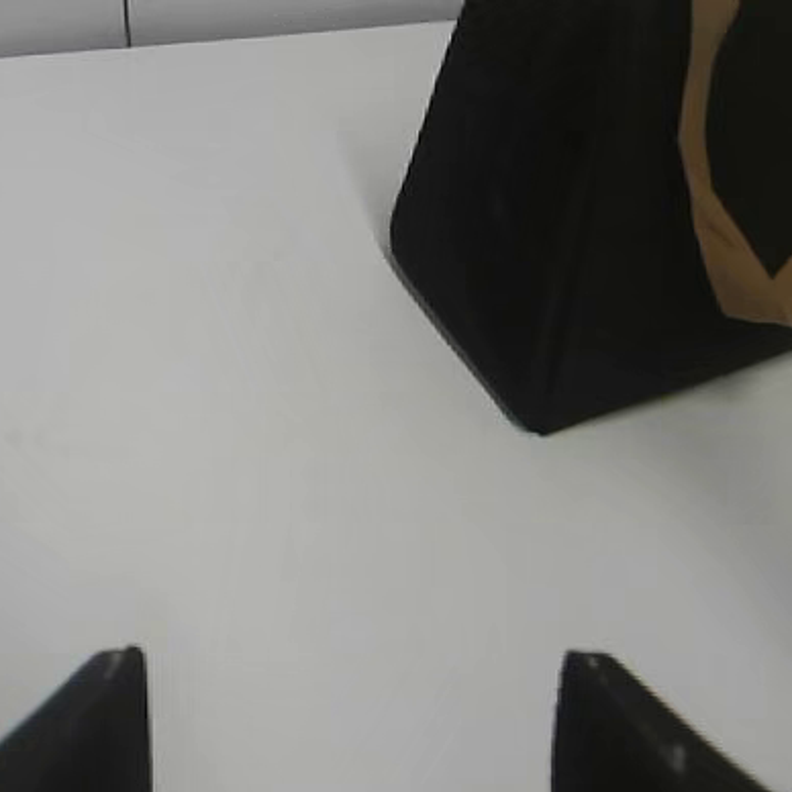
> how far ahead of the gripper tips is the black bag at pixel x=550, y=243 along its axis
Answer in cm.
32.2
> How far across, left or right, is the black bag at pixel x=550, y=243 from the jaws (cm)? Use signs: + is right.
8.7
